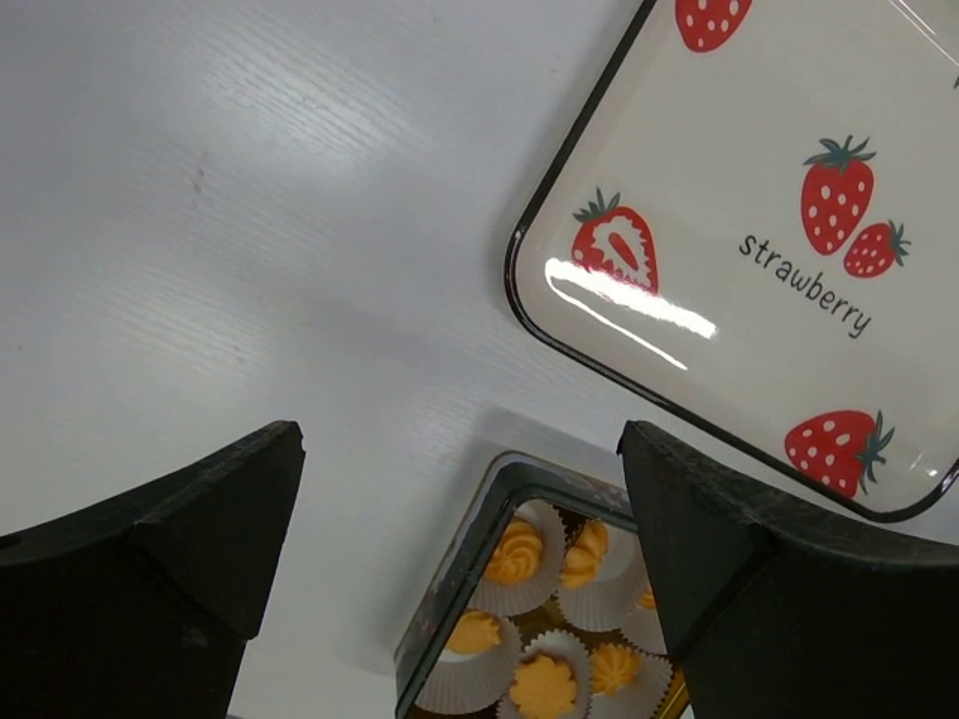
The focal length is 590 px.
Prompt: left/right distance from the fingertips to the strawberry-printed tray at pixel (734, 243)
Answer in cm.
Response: right 14.8

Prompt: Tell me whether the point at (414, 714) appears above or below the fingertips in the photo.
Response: below

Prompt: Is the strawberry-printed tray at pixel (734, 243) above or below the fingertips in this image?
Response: above

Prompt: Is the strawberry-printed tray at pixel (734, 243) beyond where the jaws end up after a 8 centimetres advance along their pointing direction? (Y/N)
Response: Y

